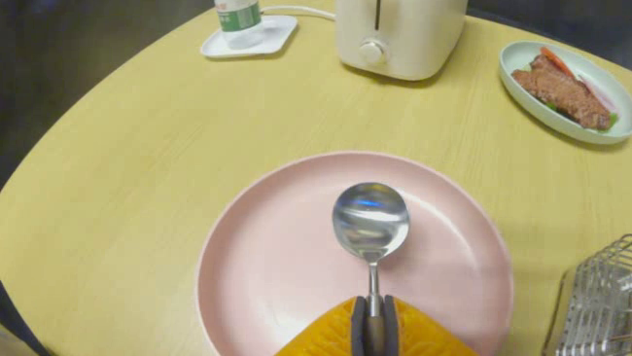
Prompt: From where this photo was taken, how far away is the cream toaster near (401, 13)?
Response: approx. 10.4 in

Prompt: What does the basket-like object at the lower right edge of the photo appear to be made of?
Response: It appears to be made of metal wire.

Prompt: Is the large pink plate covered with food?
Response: No, the large pink plate has no food on it.

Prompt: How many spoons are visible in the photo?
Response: One spoon.

